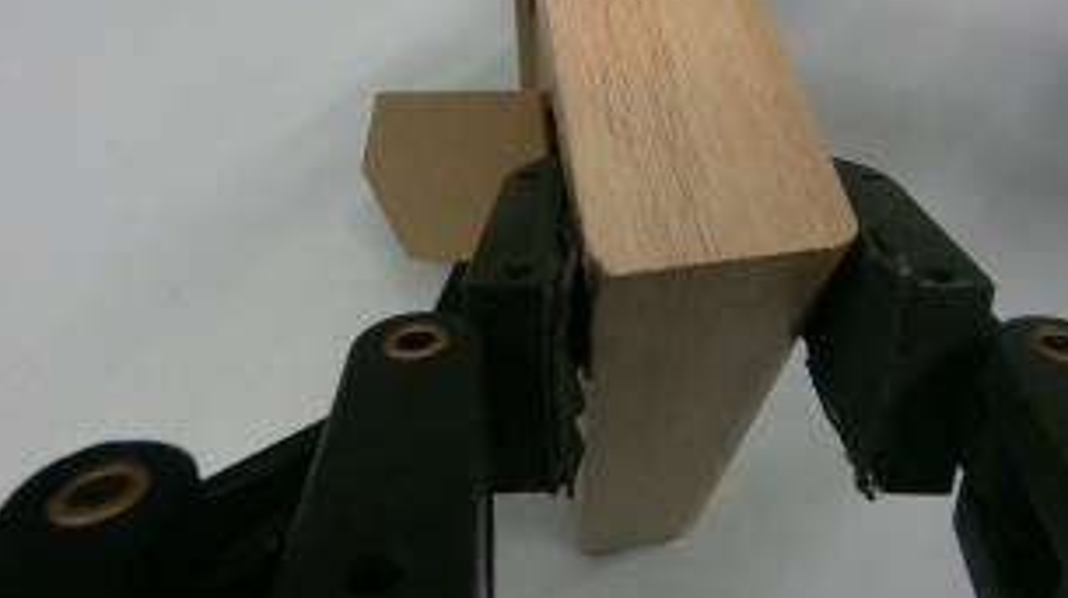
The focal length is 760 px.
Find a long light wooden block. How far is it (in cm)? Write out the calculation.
Location: (709, 201)
Edge pixels: (565, 162), (816, 135)
Apparent span = √((816 − 565)² + (162 − 135)²) = 252 px
Actual span ≈ 2.4 cm
Depth = focal length × actual span ÷ apparent span = 760 × 2.4 ÷ 252 = 7.2 cm
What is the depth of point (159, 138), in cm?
24.5
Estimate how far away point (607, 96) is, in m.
0.073
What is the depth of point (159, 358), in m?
0.200
